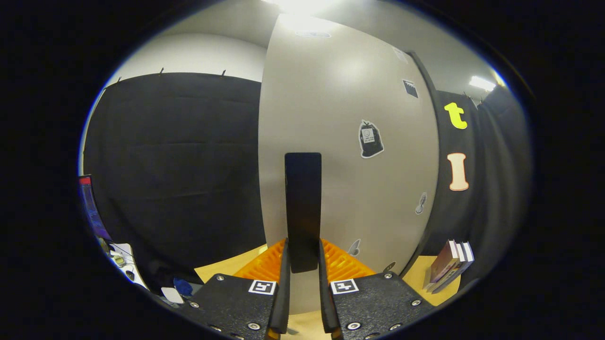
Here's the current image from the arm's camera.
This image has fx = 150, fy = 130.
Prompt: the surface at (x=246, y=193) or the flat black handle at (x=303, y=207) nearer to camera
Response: The flat black handle at (x=303, y=207)

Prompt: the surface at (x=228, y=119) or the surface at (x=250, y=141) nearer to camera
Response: The surface at (x=228, y=119)

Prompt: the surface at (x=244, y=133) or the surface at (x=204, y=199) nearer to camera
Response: The surface at (x=204, y=199)

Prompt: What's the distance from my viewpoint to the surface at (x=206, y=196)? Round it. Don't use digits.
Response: Eighty-five centimetres

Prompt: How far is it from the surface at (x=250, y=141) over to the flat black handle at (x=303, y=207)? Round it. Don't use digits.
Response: One hundred eight centimetres

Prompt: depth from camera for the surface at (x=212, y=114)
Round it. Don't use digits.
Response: Eighty-three centimetres

